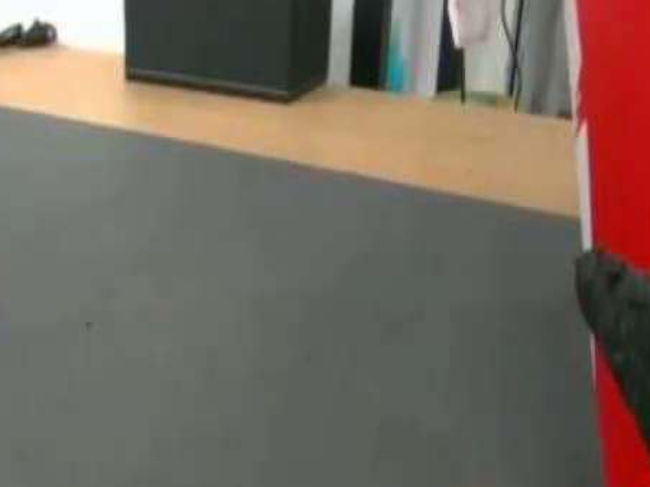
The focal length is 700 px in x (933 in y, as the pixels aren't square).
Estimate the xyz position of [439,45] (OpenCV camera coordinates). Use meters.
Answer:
(0.224, -0.300, 1.488)

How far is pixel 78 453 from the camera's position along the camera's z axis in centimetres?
27.0

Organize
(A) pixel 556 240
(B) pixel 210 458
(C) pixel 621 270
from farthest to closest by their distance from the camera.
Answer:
(A) pixel 556 240 > (B) pixel 210 458 > (C) pixel 621 270

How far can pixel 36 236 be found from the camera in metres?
0.430

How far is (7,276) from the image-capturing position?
38.5 centimetres

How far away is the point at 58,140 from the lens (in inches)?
23.12

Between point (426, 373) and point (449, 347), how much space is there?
0.079ft

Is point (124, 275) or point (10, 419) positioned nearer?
point (10, 419)

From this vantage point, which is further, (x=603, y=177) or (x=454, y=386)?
(x=454, y=386)

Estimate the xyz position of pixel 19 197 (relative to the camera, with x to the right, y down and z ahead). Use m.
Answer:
(-0.217, -0.025, 0.477)

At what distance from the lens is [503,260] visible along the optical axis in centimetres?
44.3

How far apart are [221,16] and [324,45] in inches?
5.23

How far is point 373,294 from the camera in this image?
0.396m

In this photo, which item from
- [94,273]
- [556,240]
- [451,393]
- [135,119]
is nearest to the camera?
[451,393]

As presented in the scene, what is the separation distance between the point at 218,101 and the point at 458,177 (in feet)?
0.887

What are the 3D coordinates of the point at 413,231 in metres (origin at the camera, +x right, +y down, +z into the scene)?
(0.055, -0.005, 0.472)

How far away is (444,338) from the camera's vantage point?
36.3cm

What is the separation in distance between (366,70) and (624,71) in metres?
0.780

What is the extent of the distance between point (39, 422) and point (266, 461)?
0.097m

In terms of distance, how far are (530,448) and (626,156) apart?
0.431 feet

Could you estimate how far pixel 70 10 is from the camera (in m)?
0.956

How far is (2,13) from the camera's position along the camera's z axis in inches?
39.59

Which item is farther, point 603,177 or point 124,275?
point 124,275
